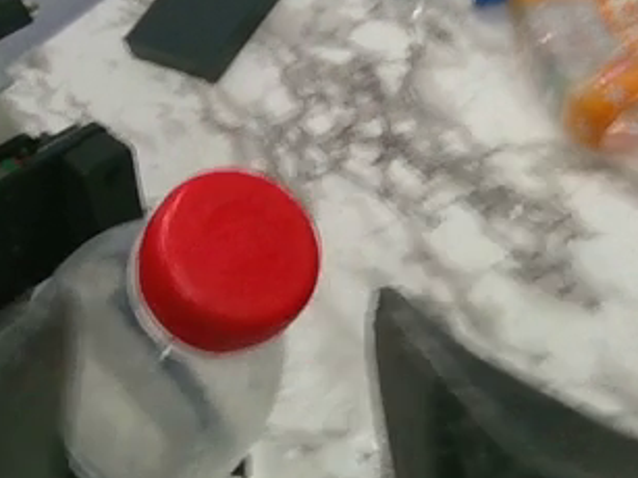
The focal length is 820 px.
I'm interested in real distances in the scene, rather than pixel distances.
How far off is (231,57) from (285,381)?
0.993 ft

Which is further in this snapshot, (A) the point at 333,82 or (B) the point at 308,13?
(B) the point at 308,13

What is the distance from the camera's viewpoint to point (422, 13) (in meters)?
0.690

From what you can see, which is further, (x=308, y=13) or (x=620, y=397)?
(x=308, y=13)

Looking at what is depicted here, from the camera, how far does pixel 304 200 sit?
0.619m

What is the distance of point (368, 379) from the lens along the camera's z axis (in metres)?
0.537

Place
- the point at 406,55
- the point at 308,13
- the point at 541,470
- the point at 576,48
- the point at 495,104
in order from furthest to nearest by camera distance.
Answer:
the point at 308,13
the point at 406,55
the point at 495,104
the point at 576,48
the point at 541,470

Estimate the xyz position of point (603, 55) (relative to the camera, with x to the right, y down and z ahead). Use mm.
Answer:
(188, -122, 549)

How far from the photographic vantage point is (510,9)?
2.202ft

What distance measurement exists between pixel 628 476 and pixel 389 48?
2.089 ft

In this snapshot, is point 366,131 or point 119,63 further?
point 119,63

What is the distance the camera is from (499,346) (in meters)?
0.530

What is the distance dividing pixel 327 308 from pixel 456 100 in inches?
7.72

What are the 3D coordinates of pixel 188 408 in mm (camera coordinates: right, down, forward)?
(-30, 38, 183)

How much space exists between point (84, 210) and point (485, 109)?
17.21 inches

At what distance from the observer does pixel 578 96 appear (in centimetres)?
54.3

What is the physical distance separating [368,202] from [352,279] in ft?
0.208

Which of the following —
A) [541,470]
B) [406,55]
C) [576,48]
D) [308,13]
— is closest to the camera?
[541,470]

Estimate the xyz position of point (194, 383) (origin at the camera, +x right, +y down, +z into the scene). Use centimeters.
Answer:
(-2.8, 3.2, 17.9)

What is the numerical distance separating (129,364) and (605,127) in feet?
1.446

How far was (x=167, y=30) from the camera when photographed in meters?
0.713

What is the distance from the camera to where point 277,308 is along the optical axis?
0.137m

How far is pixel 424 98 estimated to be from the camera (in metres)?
0.643
